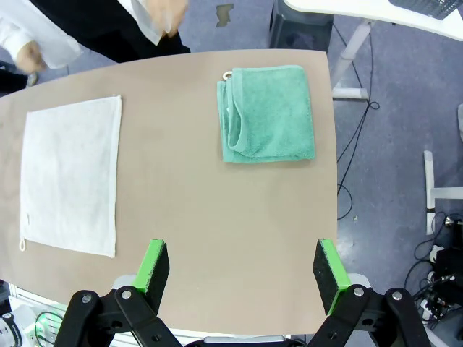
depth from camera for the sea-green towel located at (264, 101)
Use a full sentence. The sea-green towel located at (264, 101) has a depth from the camera of 47.7 cm.
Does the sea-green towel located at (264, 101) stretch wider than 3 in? Yes.
